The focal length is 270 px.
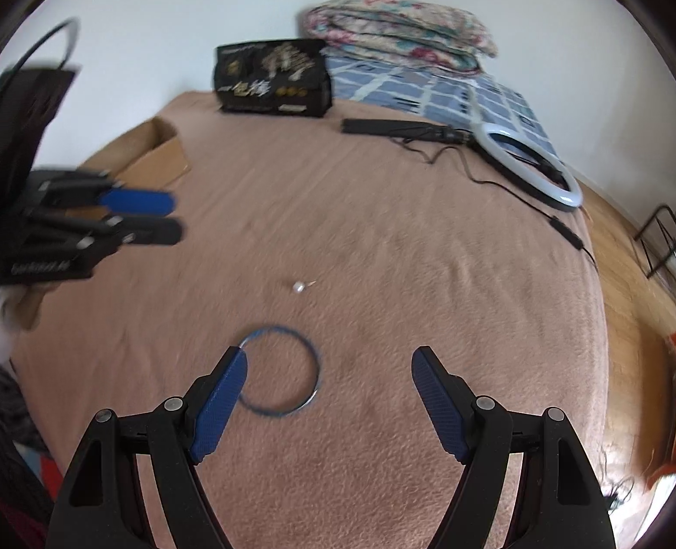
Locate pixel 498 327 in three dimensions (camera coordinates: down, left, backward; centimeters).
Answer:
(4.7, -14.5, -20.6)

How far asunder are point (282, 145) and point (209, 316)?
0.894 ft

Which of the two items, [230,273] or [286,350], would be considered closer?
[286,350]

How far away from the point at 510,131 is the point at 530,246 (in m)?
0.346

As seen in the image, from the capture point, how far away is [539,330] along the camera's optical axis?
20.4cm

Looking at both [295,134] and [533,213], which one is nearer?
[533,213]

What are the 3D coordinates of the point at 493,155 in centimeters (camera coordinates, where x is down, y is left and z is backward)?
(-19.0, -24.9, -34.2)

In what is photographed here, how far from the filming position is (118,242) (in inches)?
4.10

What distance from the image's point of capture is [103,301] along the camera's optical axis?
0.206 metres

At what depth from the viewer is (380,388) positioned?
18.0cm

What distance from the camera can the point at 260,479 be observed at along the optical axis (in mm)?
139

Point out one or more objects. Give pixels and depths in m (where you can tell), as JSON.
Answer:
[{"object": "bangle", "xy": [279, 371]}, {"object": "pearl earring", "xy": [299, 286], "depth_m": 0.222}, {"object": "brown blanket", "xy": [400, 234], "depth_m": 0.262}, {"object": "ring light", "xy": [530, 164]}]

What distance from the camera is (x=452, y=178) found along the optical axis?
1.070ft

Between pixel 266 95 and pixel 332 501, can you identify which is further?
pixel 266 95

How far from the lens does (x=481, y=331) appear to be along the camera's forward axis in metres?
0.205

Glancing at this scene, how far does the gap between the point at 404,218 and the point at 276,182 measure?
6.13 inches

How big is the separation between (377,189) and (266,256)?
0.503 feet

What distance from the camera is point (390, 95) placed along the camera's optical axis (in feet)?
1.783
